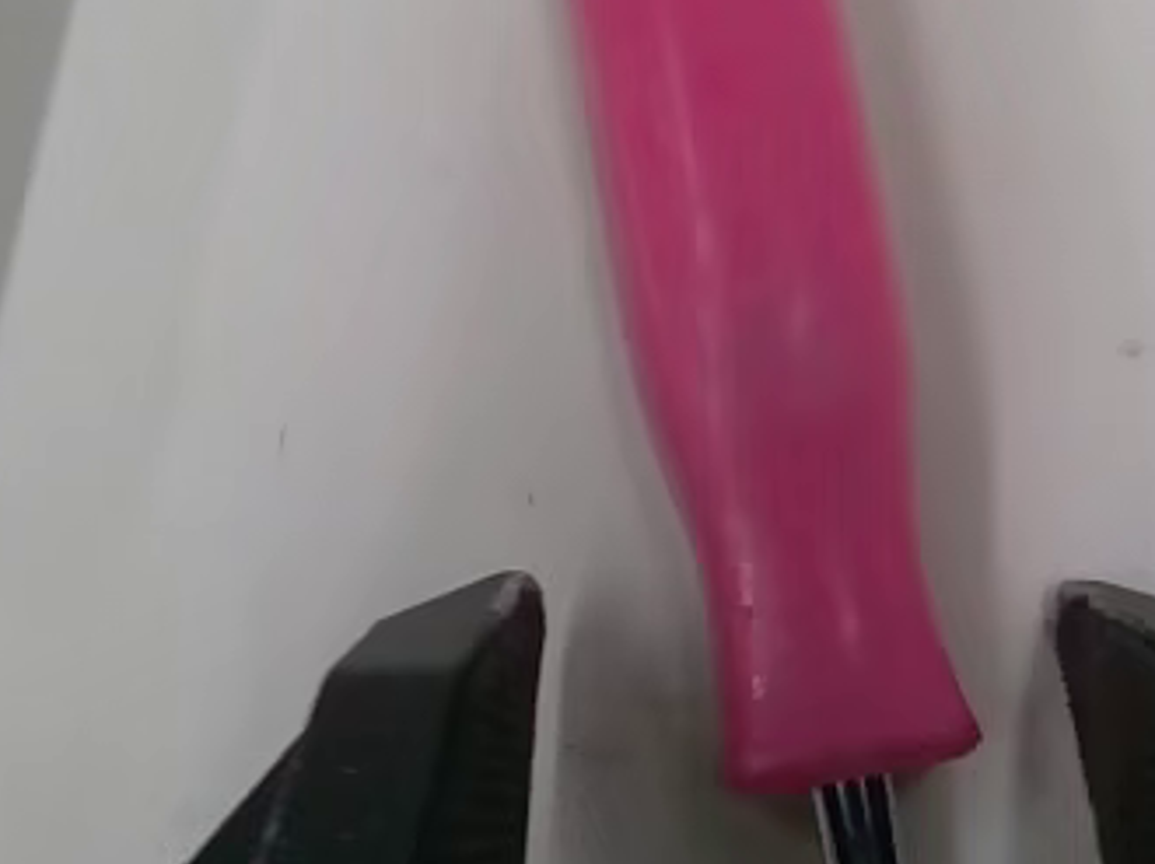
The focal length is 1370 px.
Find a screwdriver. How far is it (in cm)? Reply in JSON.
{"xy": [754, 295], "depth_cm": 9.5}
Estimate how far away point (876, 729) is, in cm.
9.1
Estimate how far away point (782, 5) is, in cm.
9.9
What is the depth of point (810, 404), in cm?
9.4
